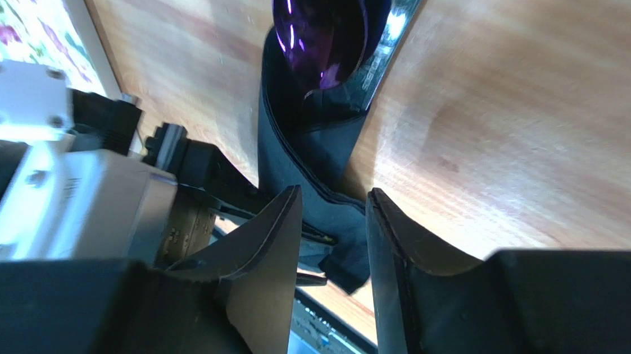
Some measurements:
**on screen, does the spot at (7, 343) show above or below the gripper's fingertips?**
below

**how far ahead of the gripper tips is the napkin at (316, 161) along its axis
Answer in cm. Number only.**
3.6

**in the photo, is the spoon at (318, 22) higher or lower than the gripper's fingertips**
higher

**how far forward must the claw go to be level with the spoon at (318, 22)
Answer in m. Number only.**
0.030

